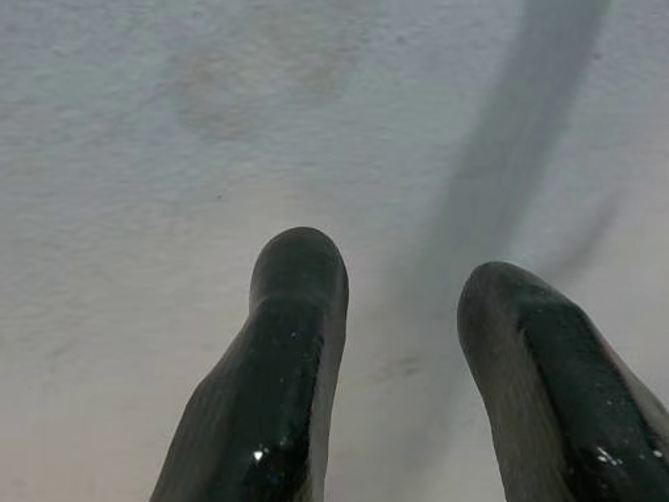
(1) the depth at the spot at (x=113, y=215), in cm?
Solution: around 20.8 centimeters
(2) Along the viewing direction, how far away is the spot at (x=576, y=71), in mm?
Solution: around 226 millimeters
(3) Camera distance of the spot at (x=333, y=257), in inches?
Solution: around 4.0 inches
